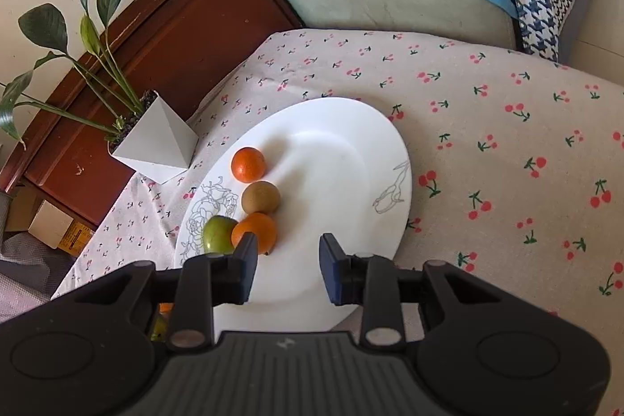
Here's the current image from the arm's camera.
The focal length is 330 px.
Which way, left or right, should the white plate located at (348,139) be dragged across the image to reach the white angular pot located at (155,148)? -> Left
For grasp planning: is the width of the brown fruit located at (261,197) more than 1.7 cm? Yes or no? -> Yes
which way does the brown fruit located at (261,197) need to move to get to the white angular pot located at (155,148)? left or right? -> Left
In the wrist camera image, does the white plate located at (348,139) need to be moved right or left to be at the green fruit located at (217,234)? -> Left
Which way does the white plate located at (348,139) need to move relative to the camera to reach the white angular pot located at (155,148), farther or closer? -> Farther
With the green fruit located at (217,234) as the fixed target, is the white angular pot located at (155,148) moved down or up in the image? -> Down
